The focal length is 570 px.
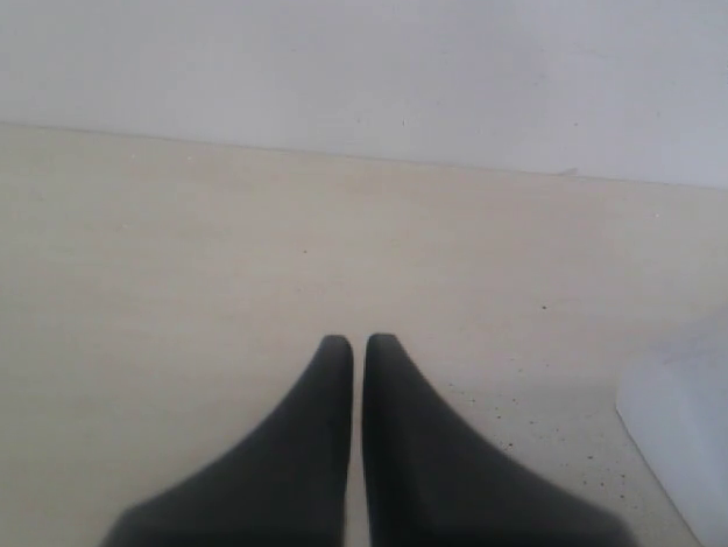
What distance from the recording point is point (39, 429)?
335mm

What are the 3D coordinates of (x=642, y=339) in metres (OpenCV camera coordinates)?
(0.227, 0.054, 0.475)

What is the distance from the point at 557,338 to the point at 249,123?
432 millimetres

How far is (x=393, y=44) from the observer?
63.5cm

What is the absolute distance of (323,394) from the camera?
90 mm

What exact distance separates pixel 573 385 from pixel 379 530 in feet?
1.184

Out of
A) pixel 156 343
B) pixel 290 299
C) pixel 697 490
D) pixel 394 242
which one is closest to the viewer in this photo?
pixel 697 490

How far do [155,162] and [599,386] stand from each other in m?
0.501

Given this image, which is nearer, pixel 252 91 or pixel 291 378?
pixel 291 378

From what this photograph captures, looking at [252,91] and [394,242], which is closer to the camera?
[394,242]

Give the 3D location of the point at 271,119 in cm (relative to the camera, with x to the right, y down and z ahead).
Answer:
(-11.0, -18.4, 68.1)

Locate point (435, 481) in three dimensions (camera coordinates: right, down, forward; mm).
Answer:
(8, 23, 66)

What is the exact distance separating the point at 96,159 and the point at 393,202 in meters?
0.330

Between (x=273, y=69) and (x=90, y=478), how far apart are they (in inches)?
18.71

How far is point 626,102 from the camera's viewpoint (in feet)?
2.288

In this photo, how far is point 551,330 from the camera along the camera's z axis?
0.471m

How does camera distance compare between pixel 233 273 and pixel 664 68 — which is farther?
pixel 664 68

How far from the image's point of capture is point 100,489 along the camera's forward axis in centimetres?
31.0

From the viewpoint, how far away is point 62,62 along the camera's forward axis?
2.049 ft

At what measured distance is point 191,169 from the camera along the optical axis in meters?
0.635

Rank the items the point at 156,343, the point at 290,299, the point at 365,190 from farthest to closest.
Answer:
1. the point at 365,190
2. the point at 290,299
3. the point at 156,343

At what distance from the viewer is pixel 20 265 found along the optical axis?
0.457 m

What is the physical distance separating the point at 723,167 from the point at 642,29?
0.797ft
